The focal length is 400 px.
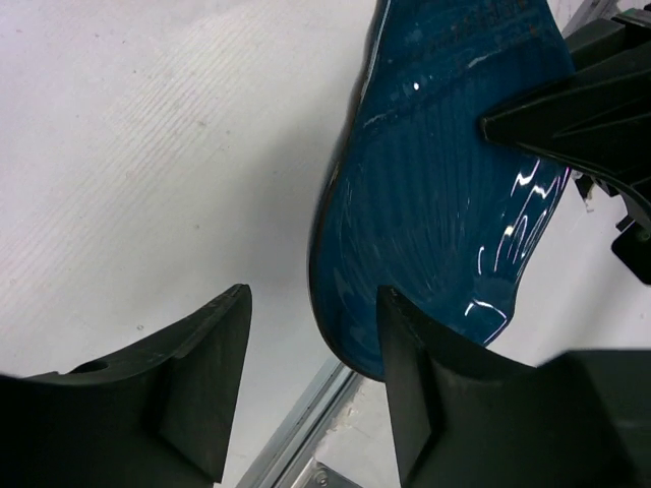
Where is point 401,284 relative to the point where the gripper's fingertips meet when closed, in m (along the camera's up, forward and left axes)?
(0.001, 0.028, -0.038)

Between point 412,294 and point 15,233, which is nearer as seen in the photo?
point 412,294

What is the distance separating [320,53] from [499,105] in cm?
20.1

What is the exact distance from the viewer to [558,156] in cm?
19.3

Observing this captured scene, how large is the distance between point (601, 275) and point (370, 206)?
0.486 meters

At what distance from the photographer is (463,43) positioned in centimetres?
15.7

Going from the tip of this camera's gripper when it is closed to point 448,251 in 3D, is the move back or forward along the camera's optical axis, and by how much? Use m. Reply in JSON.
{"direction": "forward", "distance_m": 0.045}

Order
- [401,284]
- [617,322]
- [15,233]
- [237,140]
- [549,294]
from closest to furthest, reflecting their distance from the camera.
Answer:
[401,284], [15,233], [237,140], [549,294], [617,322]

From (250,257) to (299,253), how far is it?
0.042m

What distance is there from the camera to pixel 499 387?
1.78 inches

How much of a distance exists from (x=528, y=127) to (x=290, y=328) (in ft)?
0.784

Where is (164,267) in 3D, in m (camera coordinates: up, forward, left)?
(-0.014, 0.299, 0.124)

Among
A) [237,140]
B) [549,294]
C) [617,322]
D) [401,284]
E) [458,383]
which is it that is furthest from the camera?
[617,322]

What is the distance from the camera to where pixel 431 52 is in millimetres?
152

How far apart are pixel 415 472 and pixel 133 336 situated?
262 mm

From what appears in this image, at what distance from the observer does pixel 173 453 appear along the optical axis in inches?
3.07

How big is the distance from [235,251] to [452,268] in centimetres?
18.2

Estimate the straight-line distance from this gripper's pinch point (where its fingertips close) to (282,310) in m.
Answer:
0.196

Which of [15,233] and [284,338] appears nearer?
[15,233]

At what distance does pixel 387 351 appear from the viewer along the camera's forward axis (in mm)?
128

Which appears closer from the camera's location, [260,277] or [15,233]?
[15,233]

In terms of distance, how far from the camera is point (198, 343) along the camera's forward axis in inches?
3.65

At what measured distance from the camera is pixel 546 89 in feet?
0.588

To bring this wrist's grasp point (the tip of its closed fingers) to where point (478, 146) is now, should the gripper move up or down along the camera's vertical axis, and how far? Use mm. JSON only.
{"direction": "up", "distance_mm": 65}

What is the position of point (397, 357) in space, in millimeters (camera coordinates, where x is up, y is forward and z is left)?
(-30, 110, -19)

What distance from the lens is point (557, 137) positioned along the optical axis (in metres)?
0.187

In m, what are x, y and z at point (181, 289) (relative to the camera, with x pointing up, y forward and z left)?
(-0.031, 0.305, 0.113)
